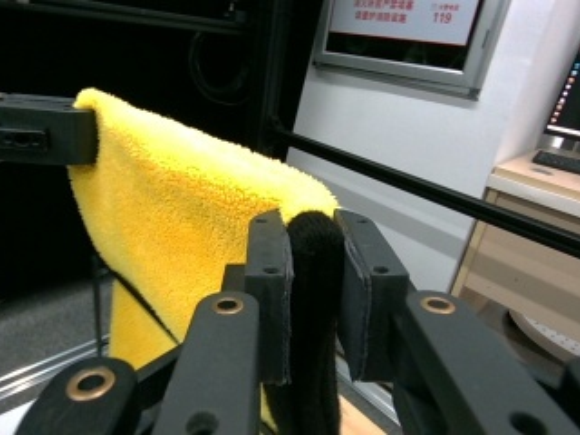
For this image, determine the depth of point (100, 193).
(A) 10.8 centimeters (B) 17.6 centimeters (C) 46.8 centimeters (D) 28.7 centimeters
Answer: B
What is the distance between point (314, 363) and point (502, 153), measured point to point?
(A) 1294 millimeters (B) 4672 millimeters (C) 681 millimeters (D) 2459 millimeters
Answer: A
